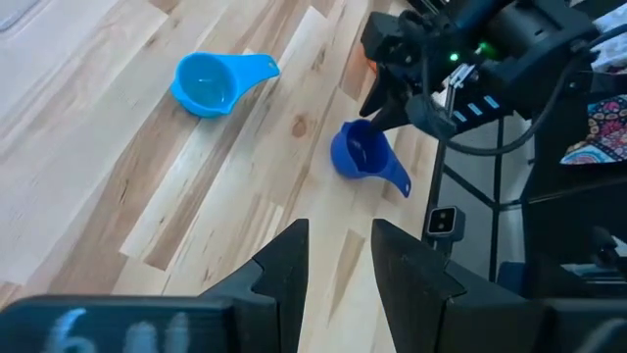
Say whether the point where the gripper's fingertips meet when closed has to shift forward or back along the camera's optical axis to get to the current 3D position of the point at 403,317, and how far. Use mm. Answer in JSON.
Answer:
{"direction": "back", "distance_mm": 31}

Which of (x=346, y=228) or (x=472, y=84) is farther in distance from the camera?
(x=472, y=84)

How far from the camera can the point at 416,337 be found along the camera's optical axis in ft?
0.235

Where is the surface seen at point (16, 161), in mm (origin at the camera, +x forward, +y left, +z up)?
(260, 248, 15)

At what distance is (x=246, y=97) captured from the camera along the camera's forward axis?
0.390 meters

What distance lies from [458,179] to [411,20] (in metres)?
1.900

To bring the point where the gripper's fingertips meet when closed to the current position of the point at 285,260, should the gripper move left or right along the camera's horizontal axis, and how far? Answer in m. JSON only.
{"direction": "left", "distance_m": 0.017}

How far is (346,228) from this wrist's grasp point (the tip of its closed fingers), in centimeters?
31.8

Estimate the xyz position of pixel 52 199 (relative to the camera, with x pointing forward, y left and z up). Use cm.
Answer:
(26.6, 22.4, -1.7)

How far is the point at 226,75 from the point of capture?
1.148 feet

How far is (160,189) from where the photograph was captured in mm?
313

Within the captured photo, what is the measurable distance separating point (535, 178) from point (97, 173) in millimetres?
2814

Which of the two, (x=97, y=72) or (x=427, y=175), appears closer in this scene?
(x=97, y=72)

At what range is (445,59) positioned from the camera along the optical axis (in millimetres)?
328

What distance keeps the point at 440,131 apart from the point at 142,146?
299 millimetres

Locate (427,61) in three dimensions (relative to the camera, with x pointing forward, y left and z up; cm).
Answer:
(32.4, -11.5, 12.1)

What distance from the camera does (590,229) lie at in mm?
1859

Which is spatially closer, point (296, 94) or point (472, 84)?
point (296, 94)

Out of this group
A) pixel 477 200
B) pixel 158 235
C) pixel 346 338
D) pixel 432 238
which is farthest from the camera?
pixel 477 200

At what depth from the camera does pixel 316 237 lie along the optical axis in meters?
0.395

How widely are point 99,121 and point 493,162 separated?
2.527 metres

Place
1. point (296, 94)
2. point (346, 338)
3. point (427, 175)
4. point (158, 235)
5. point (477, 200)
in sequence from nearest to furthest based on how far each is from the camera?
1. point (158, 235)
2. point (346, 338)
3. point (296, 94)
4. point (427, 175)
5. point (477, 200)

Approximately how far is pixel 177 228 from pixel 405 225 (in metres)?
0.321

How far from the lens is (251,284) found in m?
0.062

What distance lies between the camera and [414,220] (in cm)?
49.7

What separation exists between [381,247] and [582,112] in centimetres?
310.7

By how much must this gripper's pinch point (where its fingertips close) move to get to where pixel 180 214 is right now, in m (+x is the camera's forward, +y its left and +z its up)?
(0.209, 0.146, -0.016)
